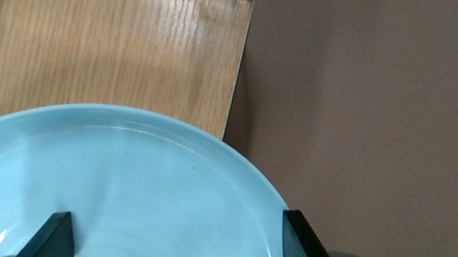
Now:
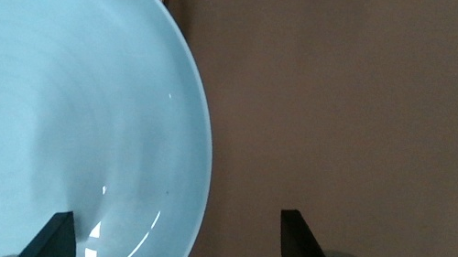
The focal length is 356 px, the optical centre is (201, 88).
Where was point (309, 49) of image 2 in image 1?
[374, 144]
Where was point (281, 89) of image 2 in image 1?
[347, 183]
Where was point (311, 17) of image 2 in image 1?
[376, 112]
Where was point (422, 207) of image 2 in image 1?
out of view
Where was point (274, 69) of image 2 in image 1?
[339, 164]
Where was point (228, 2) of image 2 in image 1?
[292, 98]
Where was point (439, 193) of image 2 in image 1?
out of view
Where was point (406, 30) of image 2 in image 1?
out of view
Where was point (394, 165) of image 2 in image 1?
out of view
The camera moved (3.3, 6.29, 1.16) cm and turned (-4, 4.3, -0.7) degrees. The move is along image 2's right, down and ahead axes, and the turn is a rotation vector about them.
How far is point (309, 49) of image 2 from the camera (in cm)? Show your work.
Match in image 1: (374, 144)
Lens distortion: small
Corrected for the turn = (374, 144) rotated by (4, -4.3, 0.7) degrees = (340, 119)
Parallax in y = 119 - 49 = 70 px
Pixels from centre = 119 - 88 = 31 px
Depth = (focal length × move down - pixels from centre × move ahead) / parallax = (356 × 6.29 - 31 × 1.16) / 70 = (2239.24 - 35.96) / 70 = 2203.28 / 70 = 31.5 cm
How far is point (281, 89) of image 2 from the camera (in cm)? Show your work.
Match in image 1: (347, 183)
Lens distortion: small
Corrected for the turn = (347, 183) rotated by (4, -4.3, 0.7) degrees = (314, 156)
Parallax in y = 156 - 89 = 67 px
Pixels from centre = 156 - 88 = 68 px
Depth = (focal length × move down - pixels from centre × move ahead) / parallax = (356 × 6.29 - 68 × 1.16) / 67 = (2239.24 - 78.88) / 67 = 2160.36 / 67 = 32.2 cm
